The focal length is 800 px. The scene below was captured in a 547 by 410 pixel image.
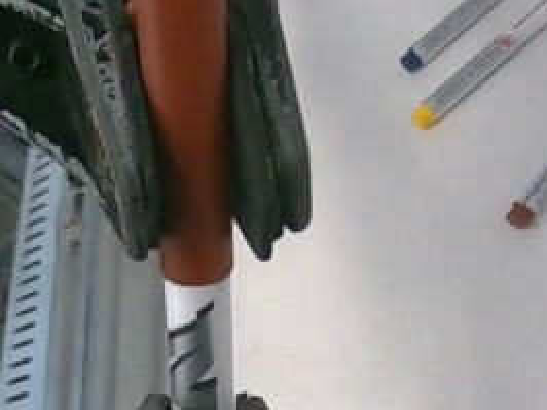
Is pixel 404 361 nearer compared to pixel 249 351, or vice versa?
pixel 404 361

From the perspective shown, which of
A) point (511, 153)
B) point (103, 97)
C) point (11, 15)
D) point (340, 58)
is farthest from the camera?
point (340, 58)

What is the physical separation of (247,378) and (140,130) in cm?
28.5

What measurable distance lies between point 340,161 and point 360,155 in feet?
0.036

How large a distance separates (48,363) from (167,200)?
0.365 m

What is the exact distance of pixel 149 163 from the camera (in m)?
0.104

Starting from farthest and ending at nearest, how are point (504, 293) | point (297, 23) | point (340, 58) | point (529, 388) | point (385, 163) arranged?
point (297, 23)
point (340, 58)
point (385, 163)
point (504, 293)
point (529, 388)

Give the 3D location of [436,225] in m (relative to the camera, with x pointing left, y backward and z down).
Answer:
(-0.073, -0.368, 0.010)

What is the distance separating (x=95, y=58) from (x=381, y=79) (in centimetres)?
33.3

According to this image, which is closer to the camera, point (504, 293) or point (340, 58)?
point (504, 293)

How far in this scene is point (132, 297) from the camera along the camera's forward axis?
1.435 ft

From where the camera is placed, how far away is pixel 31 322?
46.5 centimetres

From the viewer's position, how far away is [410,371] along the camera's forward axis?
13.29 inches

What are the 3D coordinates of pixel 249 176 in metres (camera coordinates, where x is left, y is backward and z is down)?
(0.003, -0.108, -0.004)

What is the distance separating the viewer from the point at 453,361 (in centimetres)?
33.1

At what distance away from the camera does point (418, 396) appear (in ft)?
1.082

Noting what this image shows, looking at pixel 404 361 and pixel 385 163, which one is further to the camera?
pixel 385 163

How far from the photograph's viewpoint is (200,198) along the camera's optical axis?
0.107m

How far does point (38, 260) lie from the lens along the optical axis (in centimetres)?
49.1

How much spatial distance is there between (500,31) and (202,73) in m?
0.330

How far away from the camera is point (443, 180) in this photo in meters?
0.380

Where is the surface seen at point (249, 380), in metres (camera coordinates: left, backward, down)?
(0.011, -0.373, 0.083)

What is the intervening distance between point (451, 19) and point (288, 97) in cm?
32.9
